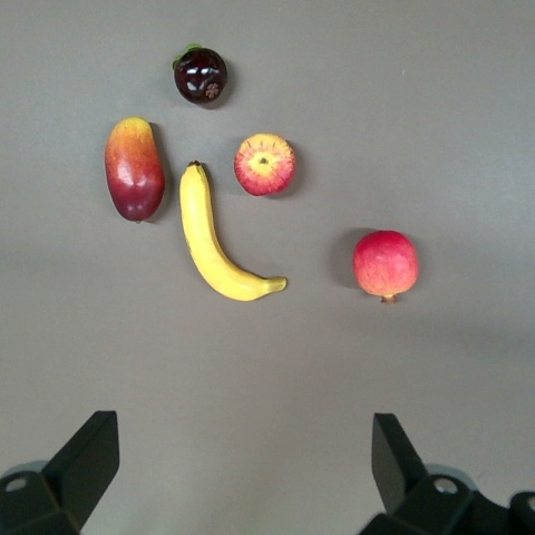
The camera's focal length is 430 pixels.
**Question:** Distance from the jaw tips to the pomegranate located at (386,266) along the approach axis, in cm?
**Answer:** Around 32.0 centimetres

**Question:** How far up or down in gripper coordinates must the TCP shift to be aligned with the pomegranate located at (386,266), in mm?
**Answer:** Up by 40 millimetres

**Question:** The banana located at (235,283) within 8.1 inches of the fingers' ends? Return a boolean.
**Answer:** False

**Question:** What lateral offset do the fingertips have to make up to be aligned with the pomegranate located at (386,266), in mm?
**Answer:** Right by 136 millimetres

